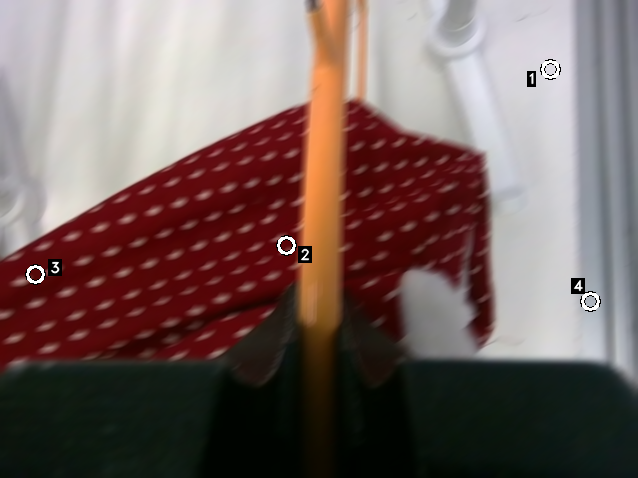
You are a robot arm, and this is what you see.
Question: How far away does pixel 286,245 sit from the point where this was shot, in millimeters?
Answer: 182

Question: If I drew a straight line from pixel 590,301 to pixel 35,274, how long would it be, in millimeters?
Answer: 412

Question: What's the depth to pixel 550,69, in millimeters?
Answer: 382

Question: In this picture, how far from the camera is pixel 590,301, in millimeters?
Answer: 351

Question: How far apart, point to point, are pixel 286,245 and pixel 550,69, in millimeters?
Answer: 359

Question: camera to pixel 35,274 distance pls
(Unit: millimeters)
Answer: 164

